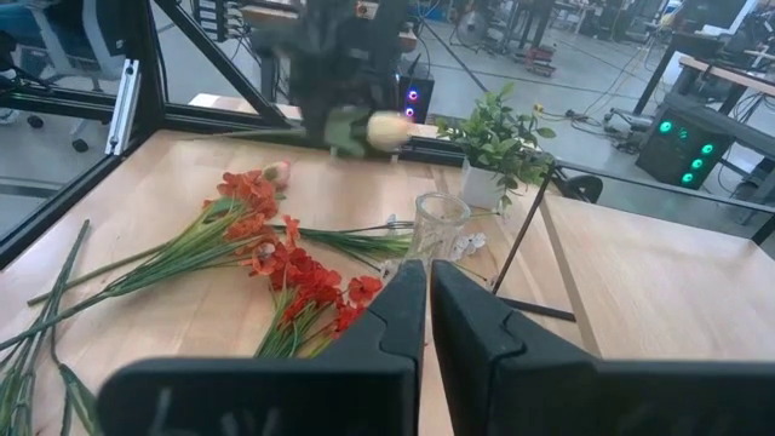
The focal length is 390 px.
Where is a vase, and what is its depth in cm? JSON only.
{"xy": [480, 189], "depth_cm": 58.7}
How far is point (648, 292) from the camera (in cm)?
26.9
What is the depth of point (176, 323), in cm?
35.1
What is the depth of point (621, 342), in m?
0.225
